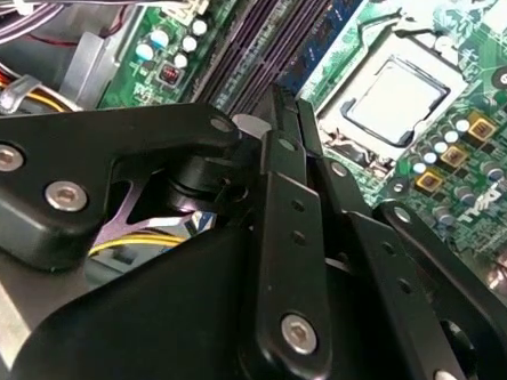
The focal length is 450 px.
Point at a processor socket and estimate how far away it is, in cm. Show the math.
Position in the image: (401, 88)
Edges: (355, 142), (432, 50)
Size in pixels = √((432 − 355)² + (142 − 50)²) = 120 px
True size ≈ 5.5 cm
Depth = focal length × true size ÷ size in pixels = 450 × 5.5 ÷ 120 = 20.6 cm
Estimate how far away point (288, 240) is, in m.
0.08
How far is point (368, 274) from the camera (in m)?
0.09
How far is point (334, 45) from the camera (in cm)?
17.2
